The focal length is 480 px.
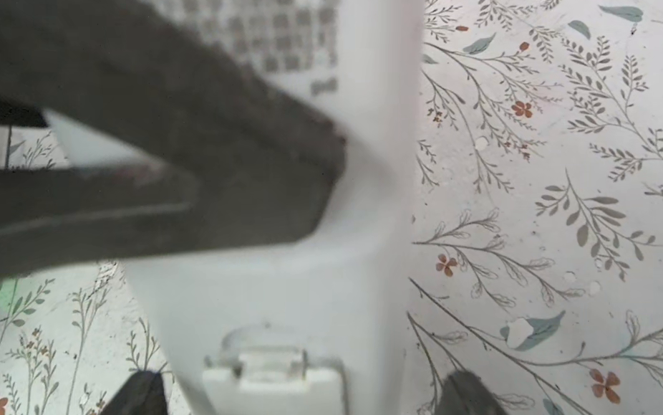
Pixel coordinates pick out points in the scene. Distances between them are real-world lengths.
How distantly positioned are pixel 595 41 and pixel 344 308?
0.374 metres

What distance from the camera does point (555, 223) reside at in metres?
0.294

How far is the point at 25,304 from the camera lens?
30.0 cm

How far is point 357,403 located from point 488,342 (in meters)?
0.185

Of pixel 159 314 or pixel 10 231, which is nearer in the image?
pixel 10 231

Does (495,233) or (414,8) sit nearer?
(414,8)

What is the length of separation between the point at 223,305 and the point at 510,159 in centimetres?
28.0

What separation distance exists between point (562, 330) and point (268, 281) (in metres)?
0.233

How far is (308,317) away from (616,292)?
246 millimetres

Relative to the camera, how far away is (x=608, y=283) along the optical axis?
0.274 m

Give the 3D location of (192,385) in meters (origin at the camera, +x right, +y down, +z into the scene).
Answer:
(-0.026, 0.030, 0.095)

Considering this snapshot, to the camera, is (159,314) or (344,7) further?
(159,314)

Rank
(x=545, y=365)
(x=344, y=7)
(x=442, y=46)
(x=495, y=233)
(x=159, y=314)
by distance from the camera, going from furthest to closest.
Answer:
(x=442, y=46) > (x=495, y=233) > (x=545, y=365) > (x=159, y=314) > (x=344, y=7)

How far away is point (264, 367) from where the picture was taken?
87 millimetres

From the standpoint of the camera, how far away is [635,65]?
35.0 centimetres

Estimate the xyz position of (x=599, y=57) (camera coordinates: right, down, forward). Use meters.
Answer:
(0.198, -0.106, 0.356)

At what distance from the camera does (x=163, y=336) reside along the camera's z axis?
0.086 metres

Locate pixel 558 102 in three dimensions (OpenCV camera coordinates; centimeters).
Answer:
(15.7, -7.0, 33.9)

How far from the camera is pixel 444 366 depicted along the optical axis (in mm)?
261

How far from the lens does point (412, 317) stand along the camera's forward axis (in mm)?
275

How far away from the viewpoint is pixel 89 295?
299 millimetres

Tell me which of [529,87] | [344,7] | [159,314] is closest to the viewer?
[344,7]

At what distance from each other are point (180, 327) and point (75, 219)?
0.108ft
